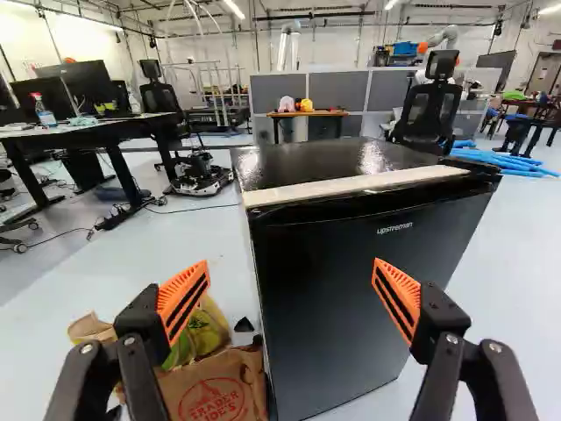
<question>Give me the range from the camera to the paper bag seen at (x=216, y=391).</question>
<answer>571mm</answer>
<question>Give the depth of the fridge seen at (x=342, y=307) relative to the camera.</question>
<answer>405mm</answer>
<question>Pixel (x=440, y=343) nearer to the lens than pixel (x=158, y=230)? Yes or no?</question>
<answer>Yes</answer>
